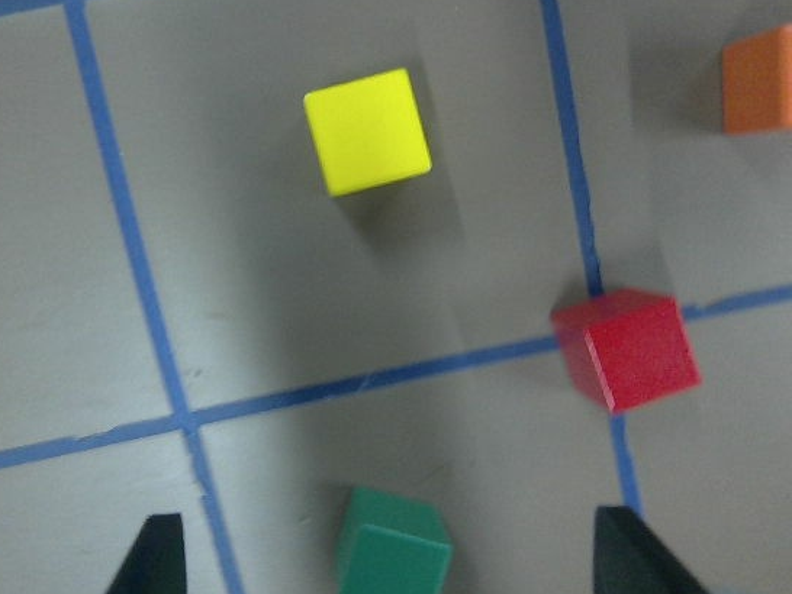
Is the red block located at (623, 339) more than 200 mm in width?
no
